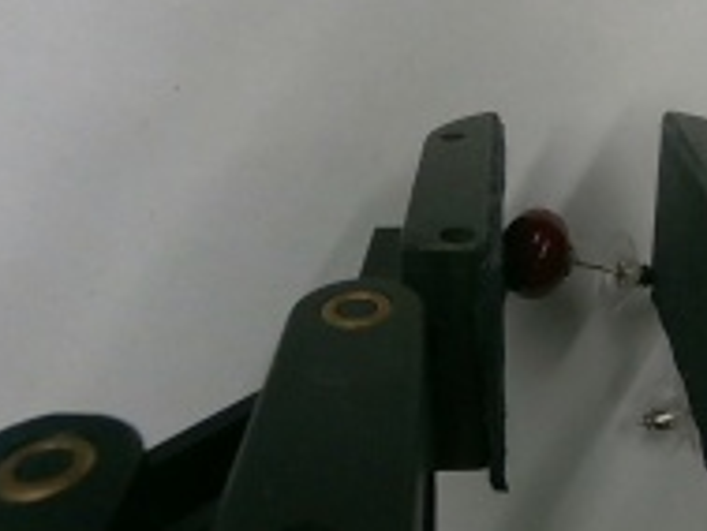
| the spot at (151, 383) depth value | 12.4 centimeters |
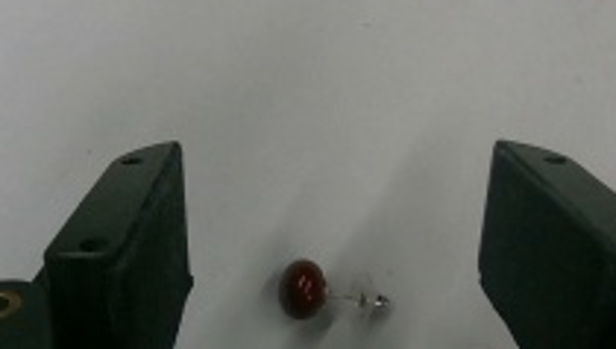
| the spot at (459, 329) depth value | 12.7 centimeters |
